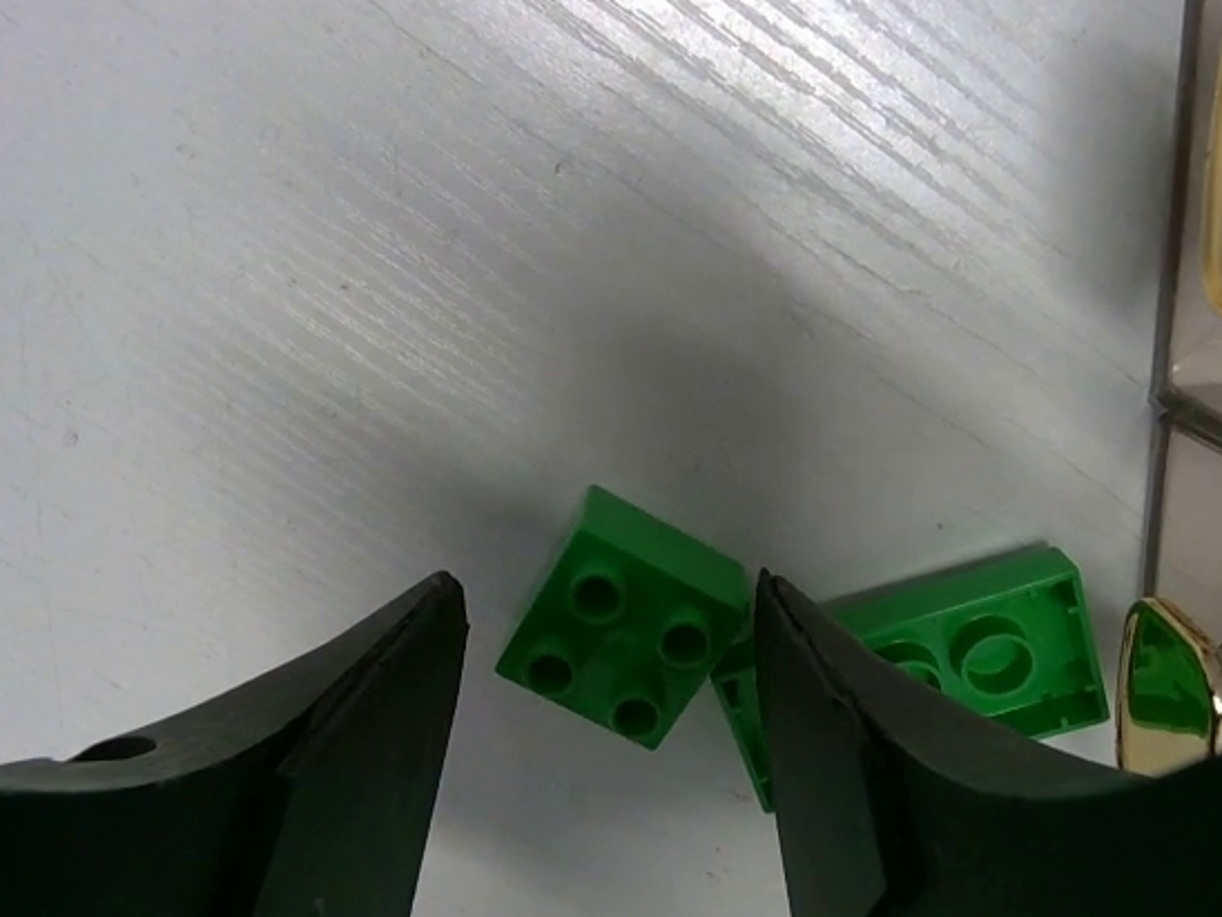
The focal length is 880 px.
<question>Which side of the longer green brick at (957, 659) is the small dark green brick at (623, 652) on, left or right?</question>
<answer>left</answer>
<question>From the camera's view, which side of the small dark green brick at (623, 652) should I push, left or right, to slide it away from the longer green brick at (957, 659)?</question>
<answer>right</answer>
